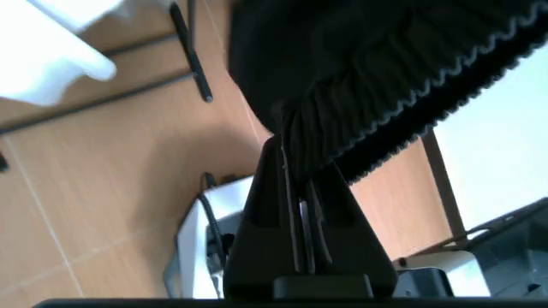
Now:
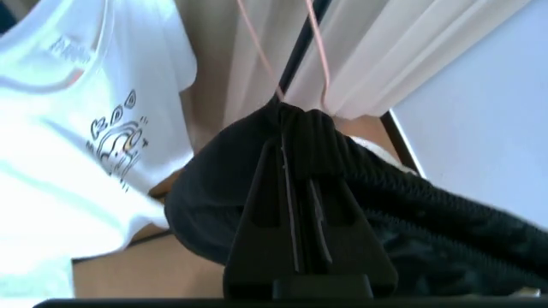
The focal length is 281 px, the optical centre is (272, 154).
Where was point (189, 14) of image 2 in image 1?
out of view
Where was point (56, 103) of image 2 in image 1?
out of view
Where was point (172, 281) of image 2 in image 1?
[132, 148]
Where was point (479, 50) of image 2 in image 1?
out of view
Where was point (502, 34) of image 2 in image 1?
out of view
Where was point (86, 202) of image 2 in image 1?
out of view
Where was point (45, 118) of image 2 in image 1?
out of view
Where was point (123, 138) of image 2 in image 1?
out of view
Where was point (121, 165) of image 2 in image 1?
out of view
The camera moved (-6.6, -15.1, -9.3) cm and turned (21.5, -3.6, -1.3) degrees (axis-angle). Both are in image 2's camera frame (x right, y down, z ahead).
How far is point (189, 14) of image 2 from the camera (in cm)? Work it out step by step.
Match in image 1: out of view, so can't triangulate
Depth by eye ≈ 57.5 cm
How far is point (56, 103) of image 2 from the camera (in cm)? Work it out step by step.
Match in image 1: out of view, so can't triangulate
Depth by eye ≈ 30.4 cm
